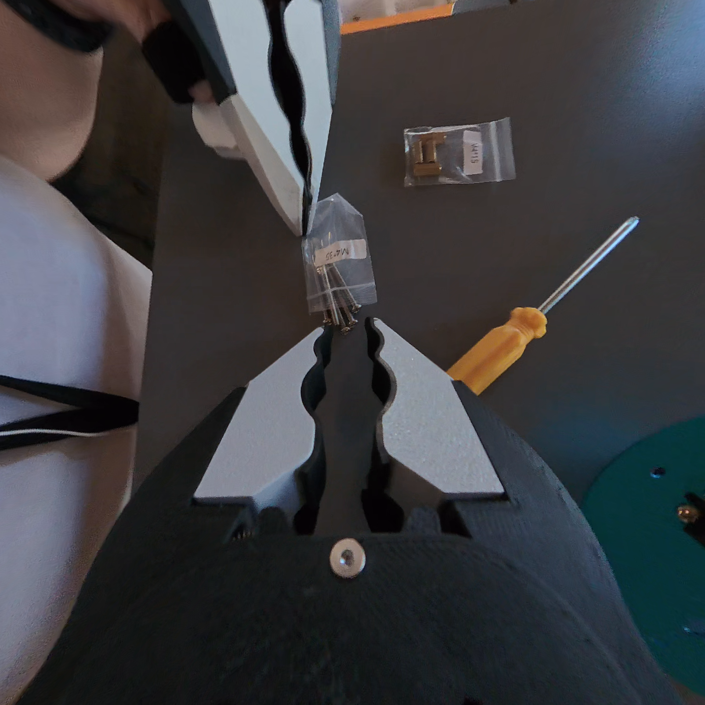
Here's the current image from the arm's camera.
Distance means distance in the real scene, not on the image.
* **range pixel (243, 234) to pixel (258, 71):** 0.08m
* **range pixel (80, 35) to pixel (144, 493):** 0.25m
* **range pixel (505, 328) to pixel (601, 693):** 0.12m
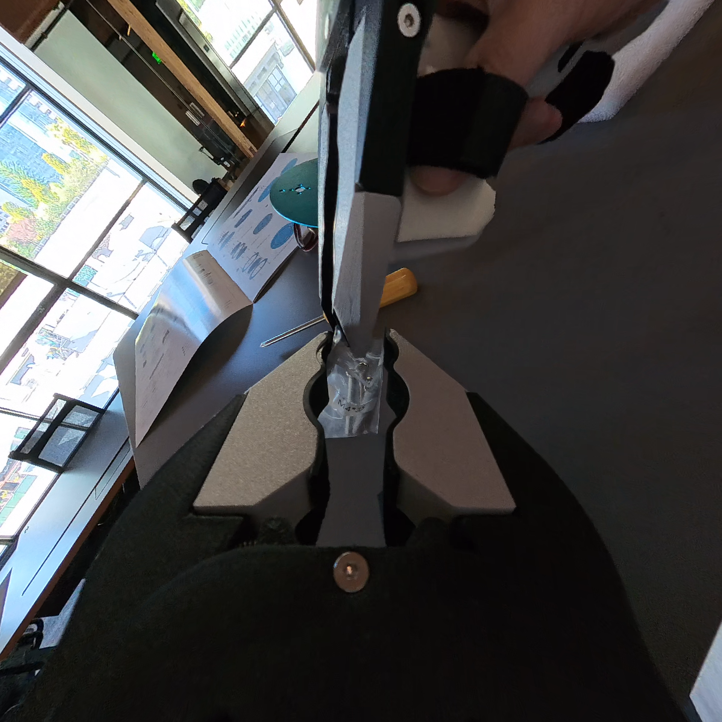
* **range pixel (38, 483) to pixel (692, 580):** 4.48m
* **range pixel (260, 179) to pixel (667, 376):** 0.60m
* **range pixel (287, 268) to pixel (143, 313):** 0.43m
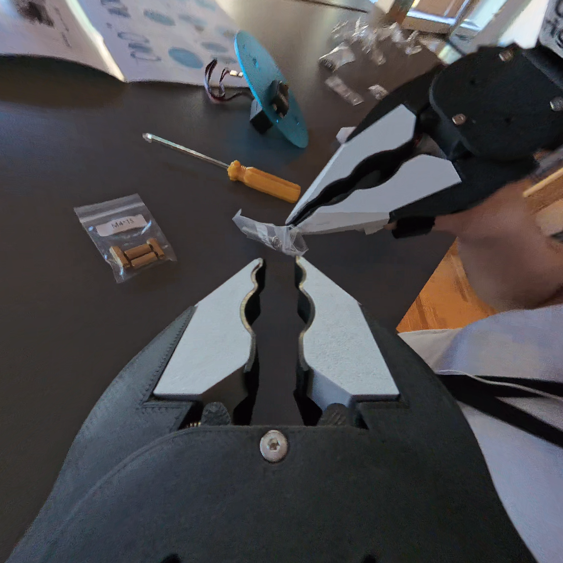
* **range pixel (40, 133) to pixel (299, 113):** 0.26m
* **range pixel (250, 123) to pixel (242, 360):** 0.29m
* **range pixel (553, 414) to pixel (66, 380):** 0.27m
